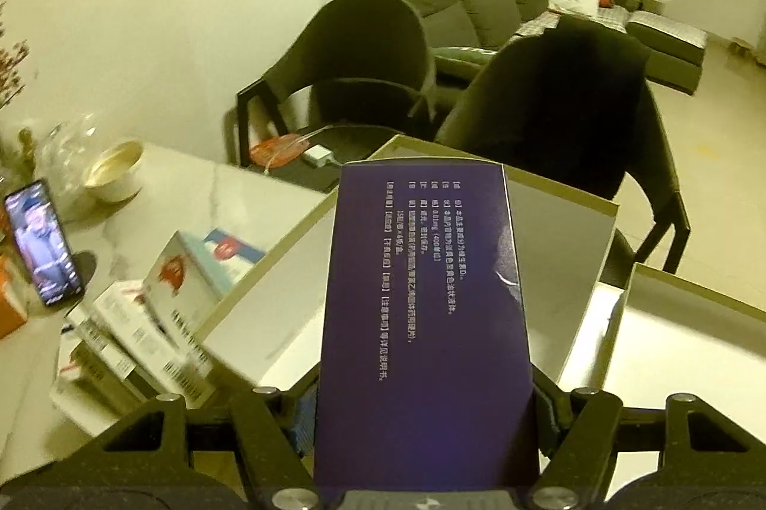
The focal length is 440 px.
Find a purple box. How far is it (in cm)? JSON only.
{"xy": [423, 402], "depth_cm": 10.5}
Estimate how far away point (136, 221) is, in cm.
56.2
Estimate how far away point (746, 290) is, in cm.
142.9
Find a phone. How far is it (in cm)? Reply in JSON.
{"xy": [61, 265], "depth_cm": 43.4}
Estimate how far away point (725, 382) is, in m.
0.37
